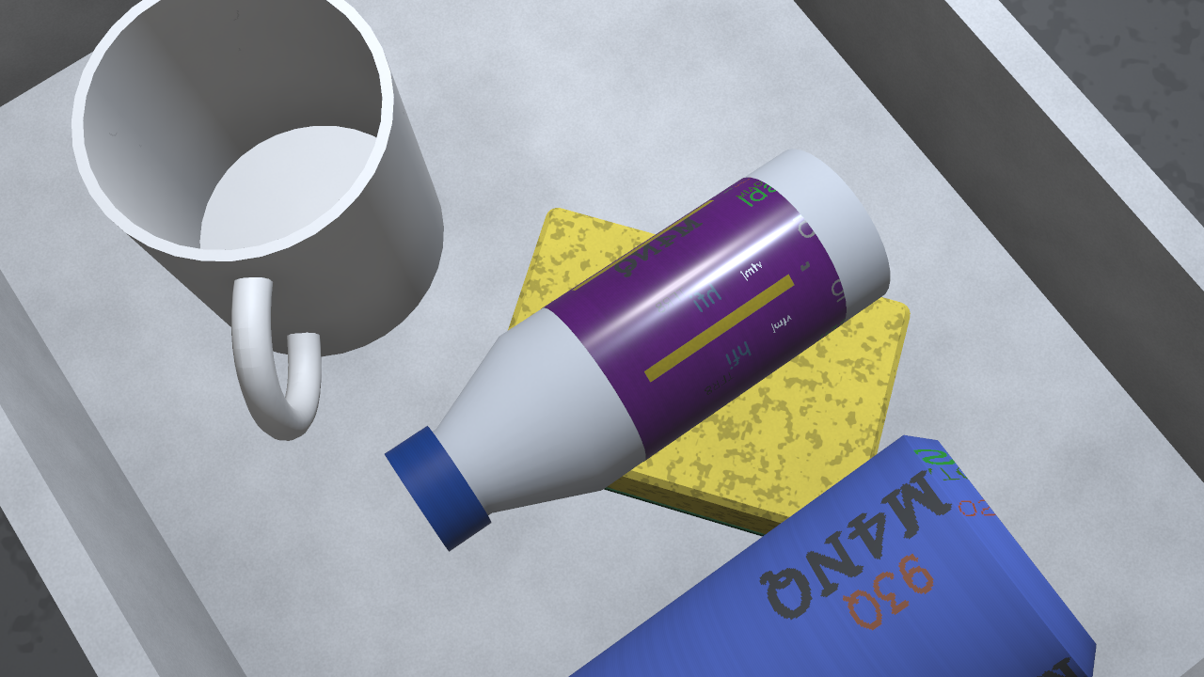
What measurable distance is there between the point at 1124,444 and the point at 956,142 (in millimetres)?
109

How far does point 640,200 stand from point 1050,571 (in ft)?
0.575

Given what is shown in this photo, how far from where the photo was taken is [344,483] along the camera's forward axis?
38.0 cm

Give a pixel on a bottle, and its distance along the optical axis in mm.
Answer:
(649, 347), 296 mm

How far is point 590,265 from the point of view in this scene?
0.355 metres

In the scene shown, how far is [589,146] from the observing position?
410 mm

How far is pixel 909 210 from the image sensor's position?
1.320 feet

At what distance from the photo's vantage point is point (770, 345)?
1.011 feet

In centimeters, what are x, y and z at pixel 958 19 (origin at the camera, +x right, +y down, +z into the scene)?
(10.1, -9.1, 34.2)

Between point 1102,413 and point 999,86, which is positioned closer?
point 999,86

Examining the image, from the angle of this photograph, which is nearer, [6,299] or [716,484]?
[716,484]

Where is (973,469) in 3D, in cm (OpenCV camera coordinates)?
(11.7, 4.1, 37.9)

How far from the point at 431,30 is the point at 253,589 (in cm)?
19.8

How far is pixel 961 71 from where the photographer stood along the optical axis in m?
0.357

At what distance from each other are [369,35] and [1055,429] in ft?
0.792

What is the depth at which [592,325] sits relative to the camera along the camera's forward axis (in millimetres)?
298

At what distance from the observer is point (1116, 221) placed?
0.334 m

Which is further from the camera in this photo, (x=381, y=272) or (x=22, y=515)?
(x=381, y=272)
